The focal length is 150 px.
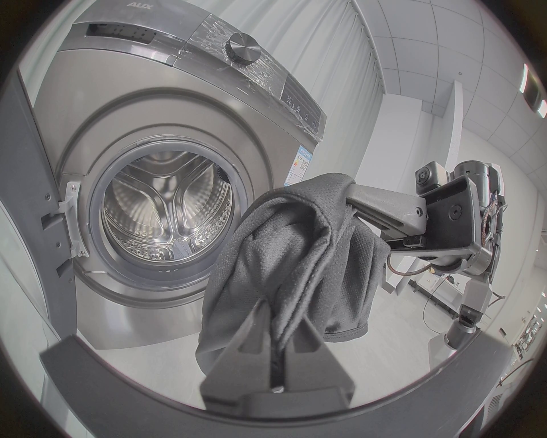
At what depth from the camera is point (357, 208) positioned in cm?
10.0

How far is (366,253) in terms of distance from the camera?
0.095 metres

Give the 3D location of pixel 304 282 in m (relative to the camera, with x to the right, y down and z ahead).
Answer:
(0.015, 0.032, 0.069)

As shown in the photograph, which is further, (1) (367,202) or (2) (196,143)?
(2) (196,143)

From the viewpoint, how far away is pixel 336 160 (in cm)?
157.6

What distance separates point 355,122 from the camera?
1.504 metres

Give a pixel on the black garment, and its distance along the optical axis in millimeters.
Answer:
(296, 251), 83 millimeters

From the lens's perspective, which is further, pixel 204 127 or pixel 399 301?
pixel 399 301

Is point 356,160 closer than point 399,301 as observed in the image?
No

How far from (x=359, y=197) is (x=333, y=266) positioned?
51mm

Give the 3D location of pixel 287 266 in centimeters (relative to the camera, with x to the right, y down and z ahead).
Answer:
(0.8, 2.7, 8.2)

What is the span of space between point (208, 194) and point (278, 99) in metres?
0.455

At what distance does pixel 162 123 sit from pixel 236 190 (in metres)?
0.185

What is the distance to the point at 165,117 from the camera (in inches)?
6.31

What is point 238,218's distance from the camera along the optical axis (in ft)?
1.158

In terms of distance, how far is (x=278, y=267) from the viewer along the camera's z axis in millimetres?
85

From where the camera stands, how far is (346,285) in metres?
0.103

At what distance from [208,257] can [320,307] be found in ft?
1.215
